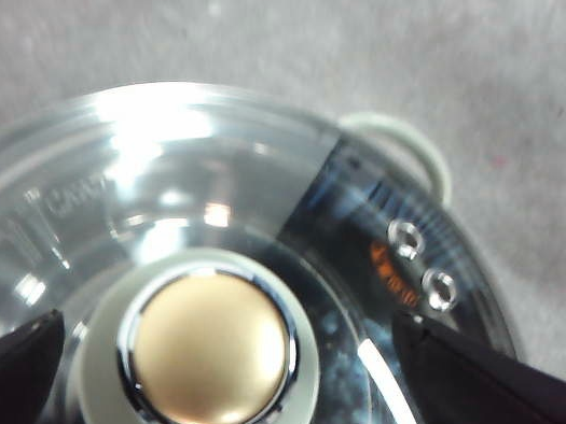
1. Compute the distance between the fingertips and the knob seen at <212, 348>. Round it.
0.01 m.
